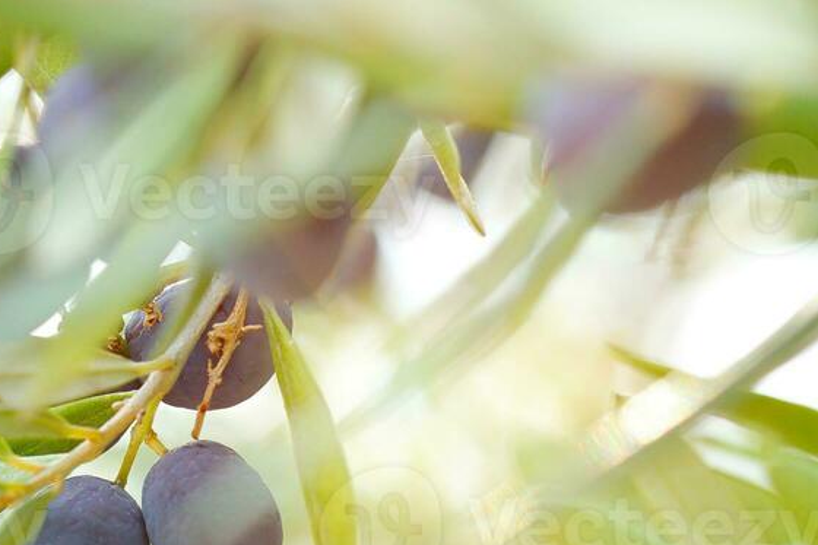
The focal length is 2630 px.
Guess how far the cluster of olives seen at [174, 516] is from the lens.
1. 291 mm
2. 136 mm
1
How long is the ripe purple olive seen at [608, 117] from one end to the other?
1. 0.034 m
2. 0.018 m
2
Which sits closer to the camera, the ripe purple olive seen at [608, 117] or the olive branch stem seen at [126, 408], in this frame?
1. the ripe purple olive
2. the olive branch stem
1
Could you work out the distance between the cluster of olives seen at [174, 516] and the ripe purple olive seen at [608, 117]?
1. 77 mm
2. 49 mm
1
